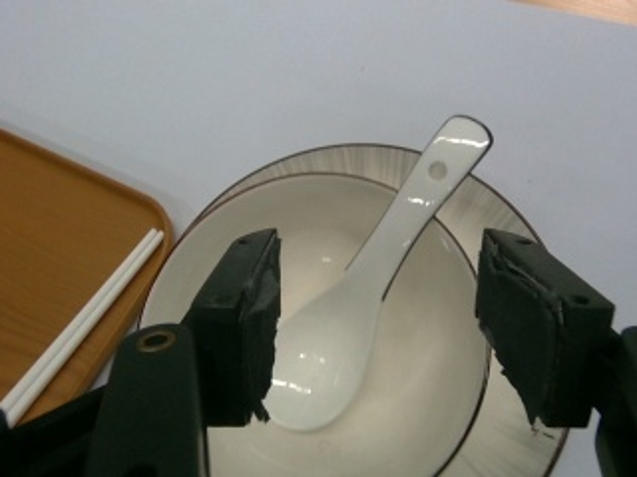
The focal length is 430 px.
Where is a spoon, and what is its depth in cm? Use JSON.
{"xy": [361, 299], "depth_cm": 16.1}
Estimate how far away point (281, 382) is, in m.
0.175
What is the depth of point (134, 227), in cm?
24.6
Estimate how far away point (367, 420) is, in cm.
17.3
